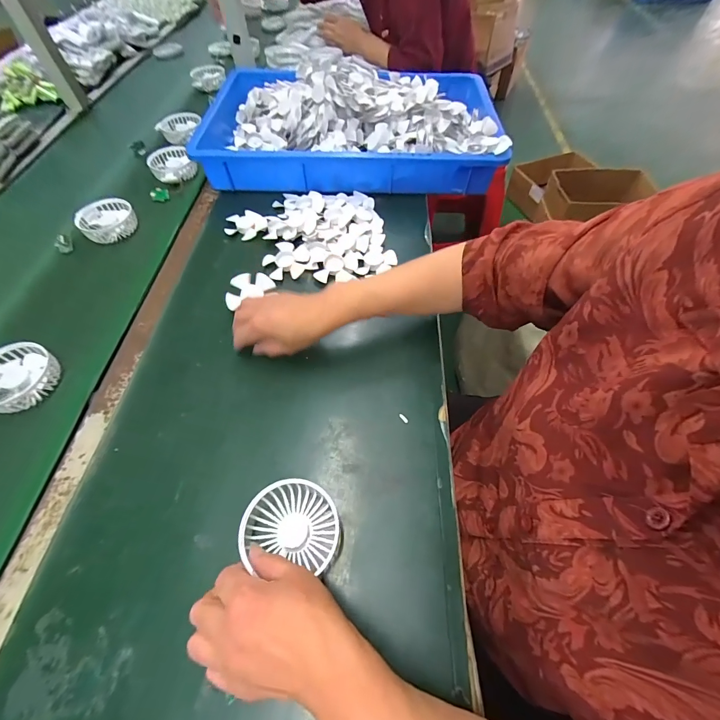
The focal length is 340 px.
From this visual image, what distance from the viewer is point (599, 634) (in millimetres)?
203

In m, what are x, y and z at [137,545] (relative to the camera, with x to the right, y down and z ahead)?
(-0.219, 0.183, 0.336)

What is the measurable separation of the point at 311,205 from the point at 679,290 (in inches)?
20.58

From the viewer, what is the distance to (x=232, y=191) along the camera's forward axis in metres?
0.644

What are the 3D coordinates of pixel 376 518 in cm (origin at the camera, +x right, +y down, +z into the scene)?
(1.7, 16.1, 34.7)

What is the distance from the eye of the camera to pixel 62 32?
0.951 meters

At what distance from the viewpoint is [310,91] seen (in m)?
0.682

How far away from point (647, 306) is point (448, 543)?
0.263 m

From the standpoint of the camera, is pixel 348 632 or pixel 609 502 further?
pixel 348 632

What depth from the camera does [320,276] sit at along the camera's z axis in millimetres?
525

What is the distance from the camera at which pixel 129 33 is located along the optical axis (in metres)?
1.018

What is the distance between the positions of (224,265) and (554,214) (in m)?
1.334

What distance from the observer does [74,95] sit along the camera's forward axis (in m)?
0.819

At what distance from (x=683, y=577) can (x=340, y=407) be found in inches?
12.36

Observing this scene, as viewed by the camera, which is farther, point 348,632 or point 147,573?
point 147,573

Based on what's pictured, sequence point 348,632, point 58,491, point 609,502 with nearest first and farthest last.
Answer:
1. point 609,502
2. point 348,632
3. point 58,491

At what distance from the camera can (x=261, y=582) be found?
0.850 ft

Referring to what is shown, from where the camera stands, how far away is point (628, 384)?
220 millimetres

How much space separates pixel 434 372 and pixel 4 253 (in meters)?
1.153

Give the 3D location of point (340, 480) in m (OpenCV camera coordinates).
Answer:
(-0.021, 0.130, 0.368)

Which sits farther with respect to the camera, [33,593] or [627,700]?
[33,593]

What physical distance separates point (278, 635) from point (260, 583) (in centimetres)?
3.6

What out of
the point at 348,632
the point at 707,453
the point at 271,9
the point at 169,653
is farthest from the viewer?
the point at 271,9
